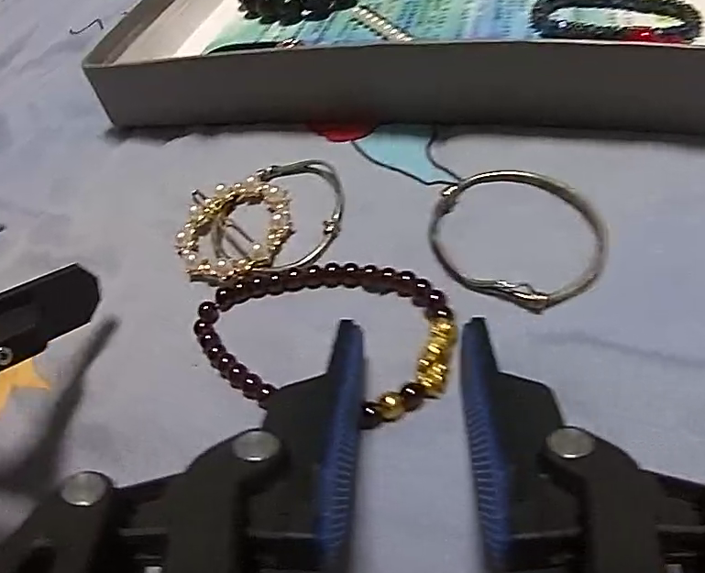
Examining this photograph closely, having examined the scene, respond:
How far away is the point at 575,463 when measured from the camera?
77 millimetres

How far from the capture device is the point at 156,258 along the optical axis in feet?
0.599

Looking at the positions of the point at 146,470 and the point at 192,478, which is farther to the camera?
the point at 146,470

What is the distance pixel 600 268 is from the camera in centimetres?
13.6

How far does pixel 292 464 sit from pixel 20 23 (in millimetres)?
471

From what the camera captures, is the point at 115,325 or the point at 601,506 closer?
the point at 601,506

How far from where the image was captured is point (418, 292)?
0.468ft

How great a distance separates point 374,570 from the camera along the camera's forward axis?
10.7 cm

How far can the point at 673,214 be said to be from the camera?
0.458 ft

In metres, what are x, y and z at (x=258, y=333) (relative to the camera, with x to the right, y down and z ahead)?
(-0.025, 0.013, 0.152)

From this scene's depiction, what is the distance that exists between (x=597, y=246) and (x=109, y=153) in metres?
0.206

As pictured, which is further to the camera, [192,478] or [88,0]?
[88,0]

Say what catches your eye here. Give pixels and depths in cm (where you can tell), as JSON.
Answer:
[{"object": "grey tray", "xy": [442, 88], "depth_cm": 17.1}, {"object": "silver bangle", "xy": [515, 244]}, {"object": "pearl hair clip", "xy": [240, 235], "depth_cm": 17.8}]

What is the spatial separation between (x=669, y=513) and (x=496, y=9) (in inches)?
8.71

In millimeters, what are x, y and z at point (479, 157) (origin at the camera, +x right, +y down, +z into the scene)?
(40, -40, 171)

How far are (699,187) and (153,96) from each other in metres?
0.207

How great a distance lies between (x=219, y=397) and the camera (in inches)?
5.63

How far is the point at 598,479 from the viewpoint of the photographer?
0.240 feet
